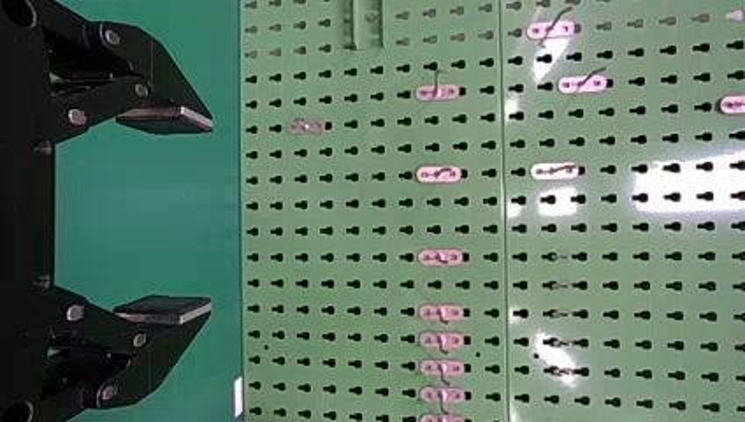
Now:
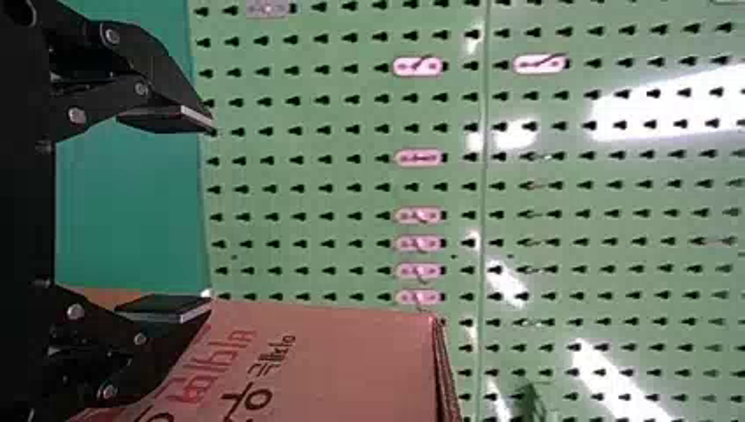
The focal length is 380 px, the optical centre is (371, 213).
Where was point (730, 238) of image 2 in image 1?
out of view
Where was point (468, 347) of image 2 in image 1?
out of view
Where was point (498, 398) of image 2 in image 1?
out of view
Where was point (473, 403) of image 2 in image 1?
out of view
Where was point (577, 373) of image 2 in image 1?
out of view
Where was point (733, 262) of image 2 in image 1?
out of view
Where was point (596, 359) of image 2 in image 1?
out of view
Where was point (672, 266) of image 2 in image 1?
out of view
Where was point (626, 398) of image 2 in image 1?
out of view
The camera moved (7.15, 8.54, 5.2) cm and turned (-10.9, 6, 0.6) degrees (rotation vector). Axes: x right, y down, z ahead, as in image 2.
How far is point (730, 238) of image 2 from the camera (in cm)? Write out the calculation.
Same point in image 1: out of view, so can't triangulate
Depth ≈ 64.5 cm
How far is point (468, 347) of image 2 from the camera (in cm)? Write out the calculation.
Same point in image 1: out of view, so can't triangulate
Depth ≈ 72.7 cm
